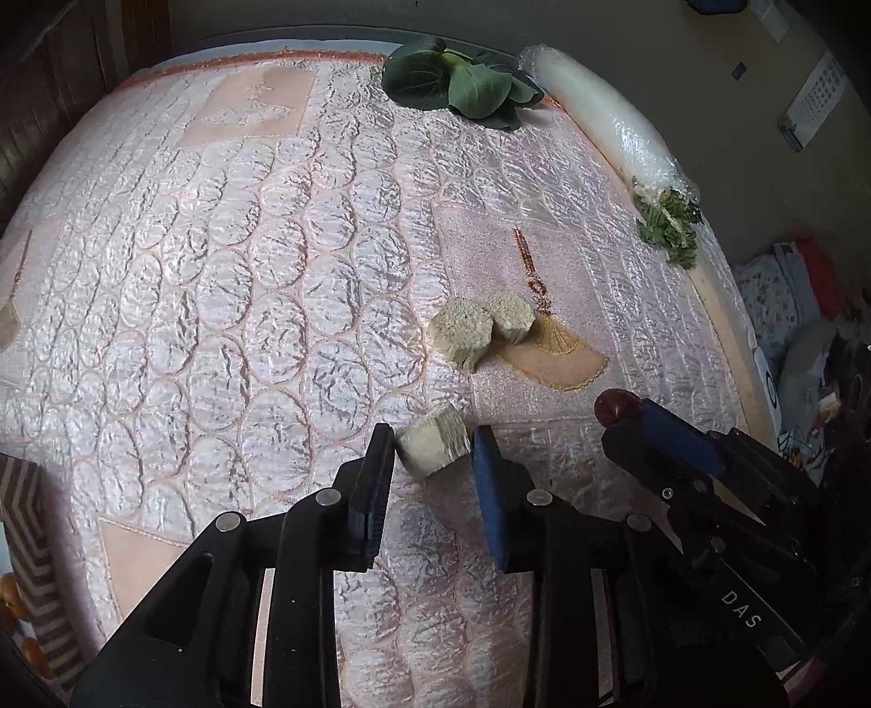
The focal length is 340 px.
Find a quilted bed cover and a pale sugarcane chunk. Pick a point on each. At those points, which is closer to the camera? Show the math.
Quilted bed cover: at (246, 242), depth ≈ 14.8 cm
Pale sugarcane chunk: at (428, 446), depth ≈ 10.9 cm
Comparison: 10.9 < 14.8
Closer: pale sugarcane chunk
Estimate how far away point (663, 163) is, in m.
0.22
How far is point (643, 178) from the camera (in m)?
0.23
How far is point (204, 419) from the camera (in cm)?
11.7
